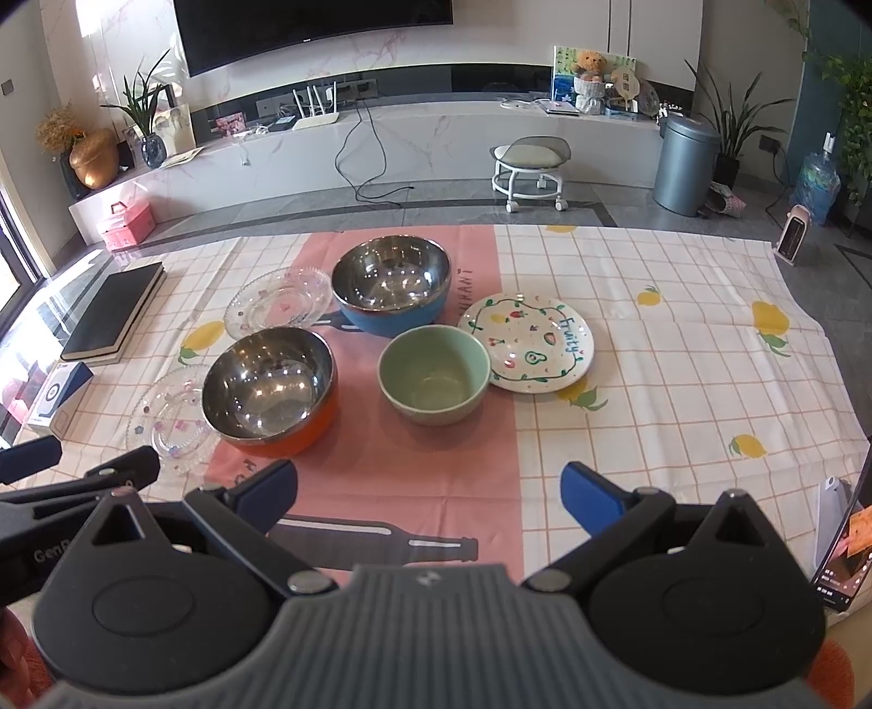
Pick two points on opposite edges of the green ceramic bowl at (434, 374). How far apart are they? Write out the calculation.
True size ≈ 10.0 cm
Edge pixels: (377, 375), (490, 375)
Apparent size = 490 − 377 = 113 px
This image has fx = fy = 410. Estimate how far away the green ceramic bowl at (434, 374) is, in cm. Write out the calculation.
Depth = focal length × true size / apparent size = 410 × 10.0 / 113 = 36.3 cm
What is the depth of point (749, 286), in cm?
49.0
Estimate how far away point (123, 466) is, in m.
0.123
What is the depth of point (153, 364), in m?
0.462
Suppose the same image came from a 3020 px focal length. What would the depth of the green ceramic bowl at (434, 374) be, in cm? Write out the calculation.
Depth = focal length × true size / apparent size = 3020 × 10.0 / 113 = 267.3 cm
